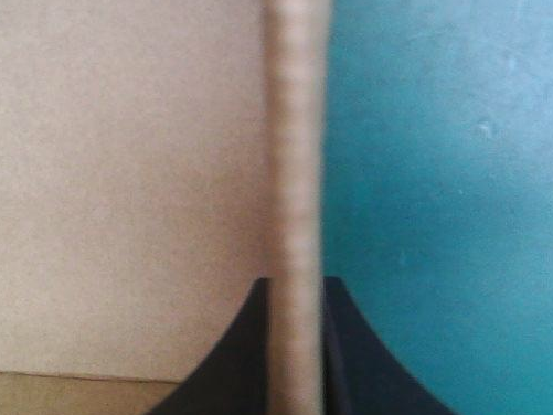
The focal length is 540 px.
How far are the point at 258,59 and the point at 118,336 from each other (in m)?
0.094

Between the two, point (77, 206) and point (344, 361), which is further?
point (77, 206)

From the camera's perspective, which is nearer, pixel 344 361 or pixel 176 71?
pixel 344 361

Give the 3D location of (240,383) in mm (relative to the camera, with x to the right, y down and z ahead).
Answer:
(-5, 25, 80)

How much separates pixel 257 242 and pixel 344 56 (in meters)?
0.056

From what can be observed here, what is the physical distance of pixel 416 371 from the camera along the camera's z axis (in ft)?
0.524

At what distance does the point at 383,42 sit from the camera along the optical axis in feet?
0.441

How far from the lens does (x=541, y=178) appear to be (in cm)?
13.7

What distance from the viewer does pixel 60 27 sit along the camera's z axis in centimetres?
14.6

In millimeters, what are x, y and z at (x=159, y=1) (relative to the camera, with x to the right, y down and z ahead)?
(-30, -53, 139)

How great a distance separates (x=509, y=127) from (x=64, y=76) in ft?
0.388

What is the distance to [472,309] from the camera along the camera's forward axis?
151 millimetres

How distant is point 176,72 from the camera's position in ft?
0.472

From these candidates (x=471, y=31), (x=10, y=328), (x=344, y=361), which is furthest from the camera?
(x=10, y=328)

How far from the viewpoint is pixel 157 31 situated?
0.142 metres

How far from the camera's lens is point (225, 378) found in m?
0.081

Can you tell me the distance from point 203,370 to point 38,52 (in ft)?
0.354
